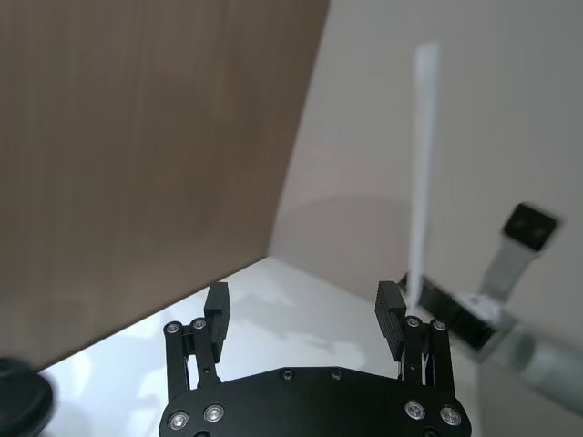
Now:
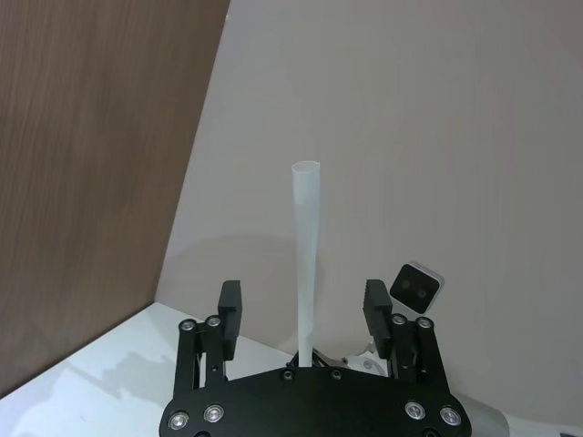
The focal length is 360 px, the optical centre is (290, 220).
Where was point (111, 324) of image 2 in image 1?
[233, 269]
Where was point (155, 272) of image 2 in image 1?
[268, 229]
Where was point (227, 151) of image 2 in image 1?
[334, 114]
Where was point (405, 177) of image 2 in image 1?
[525, 130]
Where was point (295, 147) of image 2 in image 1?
[402, 107]
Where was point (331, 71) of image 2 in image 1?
[442, 23]
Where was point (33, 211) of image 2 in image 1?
[181, 162]
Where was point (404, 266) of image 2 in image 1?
[518, 206]
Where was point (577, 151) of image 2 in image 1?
out of view
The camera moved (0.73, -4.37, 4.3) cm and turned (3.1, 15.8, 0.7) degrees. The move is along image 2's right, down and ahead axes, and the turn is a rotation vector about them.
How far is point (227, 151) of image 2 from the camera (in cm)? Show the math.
Same point in image 1: (334, 114)
Lens distortion: small
Corrected for the turn = (334, 114) rotated by (-3.1, -15.8, -0.7) degrees = (233, 135)
Parallax in y = 135 - 151 = -16 px
Pixels from centre = 135 - 220 = -85 px
Depth = (focal length * move down - pixels from centre * move ahead) / parallax = (360 * (-4.37) - (-85) * 4.3) / (-16) = (-1573.2 - (-365.5)) / (-16) = -1207.7 / (-16) = 75.5 cm
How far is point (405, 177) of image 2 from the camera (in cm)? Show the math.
Same point in image 1: (525, 130)
Lens distortion: small
Corrected for the turn = (525, 130) rotated by (-3.1, -15.8, -0.7) degrees = (400, 158)
Parallax in y = 158 - 177 = -19 px
Pixels from centre = 158 - 220 = -62 px
Depth = (focal length * move down - pixels from centre * move ahead) / parallax = (360 * (-4.37) - (-62) * 4.3) / (-19) = (-1573.2 - (-266.6)) / (-19) = -1306.6 / (-19) = 68.8 cm
